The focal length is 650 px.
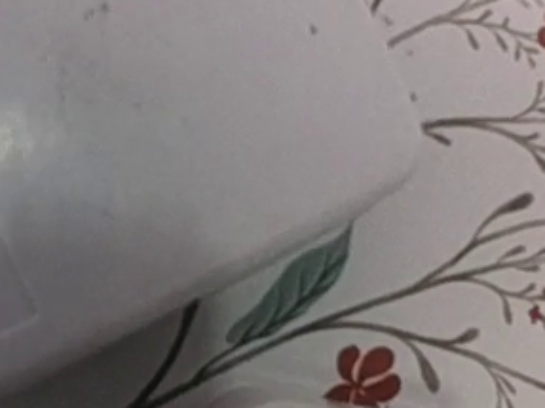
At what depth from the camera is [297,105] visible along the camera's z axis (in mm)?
91

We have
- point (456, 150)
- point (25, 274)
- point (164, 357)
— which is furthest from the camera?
point (456, 150)

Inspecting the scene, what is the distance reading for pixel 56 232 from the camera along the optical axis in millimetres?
78

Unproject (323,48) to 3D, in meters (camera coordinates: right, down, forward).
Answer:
(0.008, -0.023, 0.094)

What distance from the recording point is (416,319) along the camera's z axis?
0.116 meters

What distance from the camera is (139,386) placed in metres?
0.098

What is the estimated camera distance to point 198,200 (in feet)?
0.279

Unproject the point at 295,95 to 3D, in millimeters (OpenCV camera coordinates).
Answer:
(3, -15, 91)

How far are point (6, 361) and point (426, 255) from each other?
76 millimetres

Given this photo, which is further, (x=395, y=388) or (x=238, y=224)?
(x=395, y=388)

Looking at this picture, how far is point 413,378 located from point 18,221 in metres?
0.076

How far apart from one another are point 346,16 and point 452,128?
37 millimetres

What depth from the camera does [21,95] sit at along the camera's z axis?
0.258ft

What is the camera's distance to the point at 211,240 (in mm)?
85

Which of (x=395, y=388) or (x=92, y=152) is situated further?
(x=395, y=388)

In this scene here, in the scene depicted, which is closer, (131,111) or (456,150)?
(131,111)

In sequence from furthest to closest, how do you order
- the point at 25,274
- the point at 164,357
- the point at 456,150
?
the point at 456,150
the point at 164,357
the point at 25,274

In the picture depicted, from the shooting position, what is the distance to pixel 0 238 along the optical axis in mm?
76

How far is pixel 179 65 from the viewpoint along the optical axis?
0.086m

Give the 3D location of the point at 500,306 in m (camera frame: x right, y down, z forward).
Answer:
(0.046, 0.019, 0.123)
